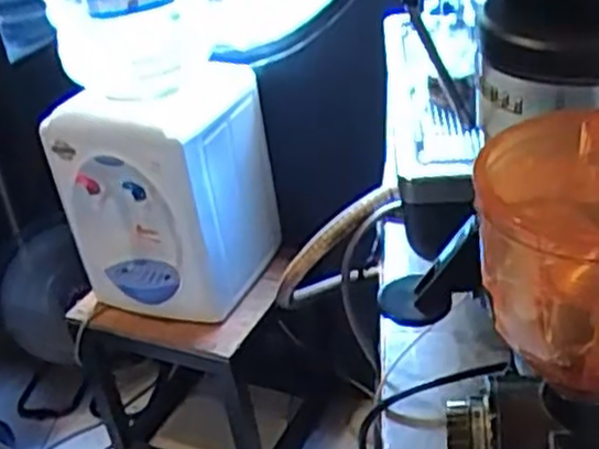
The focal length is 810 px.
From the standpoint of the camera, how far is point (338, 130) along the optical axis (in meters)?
1.479

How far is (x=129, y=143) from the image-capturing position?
1.361 meters

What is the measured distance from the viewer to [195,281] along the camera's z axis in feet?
4.935

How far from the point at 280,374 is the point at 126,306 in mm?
497

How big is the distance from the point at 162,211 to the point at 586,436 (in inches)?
43.43

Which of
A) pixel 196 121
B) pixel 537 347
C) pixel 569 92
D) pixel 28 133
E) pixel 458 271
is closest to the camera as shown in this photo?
pixel 537 347

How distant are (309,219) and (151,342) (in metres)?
0.398

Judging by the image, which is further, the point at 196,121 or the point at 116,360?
the point at 116,360

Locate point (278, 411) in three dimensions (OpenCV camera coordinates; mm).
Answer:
(-52, 451, 1944)

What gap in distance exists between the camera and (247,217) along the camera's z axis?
1.555m

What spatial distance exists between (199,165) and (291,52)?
11.75 inches

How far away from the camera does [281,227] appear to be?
167.9 cm

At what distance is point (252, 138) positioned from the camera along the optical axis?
62.76 inches

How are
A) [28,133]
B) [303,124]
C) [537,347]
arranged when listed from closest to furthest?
[537,347] → [303,124] → [28,133]

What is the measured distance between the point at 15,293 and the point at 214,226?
0.703 metres

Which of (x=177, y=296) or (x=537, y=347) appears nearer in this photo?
(x=537, y=347)

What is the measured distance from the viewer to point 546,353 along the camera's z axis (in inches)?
14.47

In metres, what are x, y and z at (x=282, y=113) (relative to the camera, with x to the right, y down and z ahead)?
(-0.033, -0.218, 1.601)

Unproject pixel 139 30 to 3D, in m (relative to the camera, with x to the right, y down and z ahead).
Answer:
(-0.258, -0.313, 1.321)

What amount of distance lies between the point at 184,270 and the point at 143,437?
24.40 inches

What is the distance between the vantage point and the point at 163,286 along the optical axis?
1561mm

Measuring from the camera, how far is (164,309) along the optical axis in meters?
1.581

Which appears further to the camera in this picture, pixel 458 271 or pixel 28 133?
pixel 28 133
